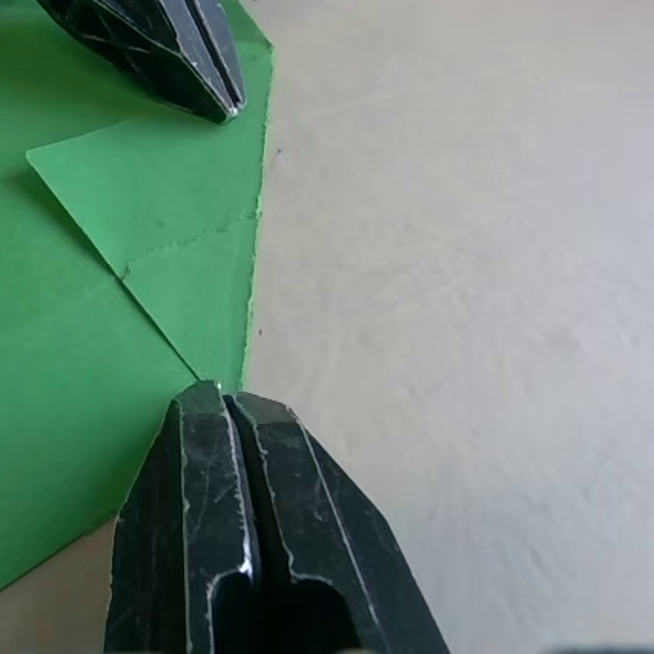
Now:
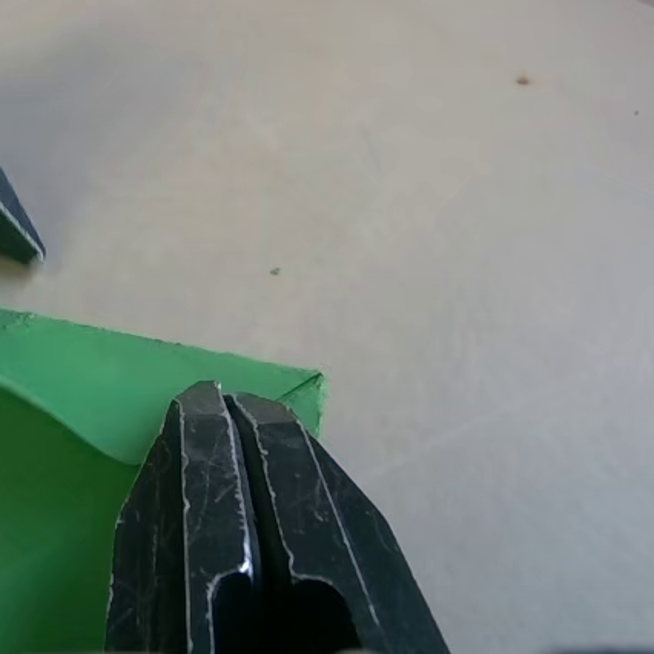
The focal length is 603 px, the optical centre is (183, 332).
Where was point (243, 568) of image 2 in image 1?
on the gripper
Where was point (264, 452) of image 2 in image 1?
on the gripper
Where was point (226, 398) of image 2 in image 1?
on the gripper
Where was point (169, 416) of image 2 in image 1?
on the gripper
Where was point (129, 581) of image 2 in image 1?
on the gripper
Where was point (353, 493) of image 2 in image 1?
on the gripper
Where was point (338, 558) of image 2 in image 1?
on the gripper
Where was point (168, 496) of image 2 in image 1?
on the gripper
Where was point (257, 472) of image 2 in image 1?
on the gripper
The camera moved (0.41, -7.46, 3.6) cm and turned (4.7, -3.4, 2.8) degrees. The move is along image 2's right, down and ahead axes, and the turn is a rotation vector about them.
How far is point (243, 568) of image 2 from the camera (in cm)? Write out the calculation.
Match in image 1: it moves with the camera, so can't triangulate
Depth ≈ 5.8 cm
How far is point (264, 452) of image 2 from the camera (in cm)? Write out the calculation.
Match in image 1: it moves with the camera, so can't triangulate
Depth ≈ 7.2 cm
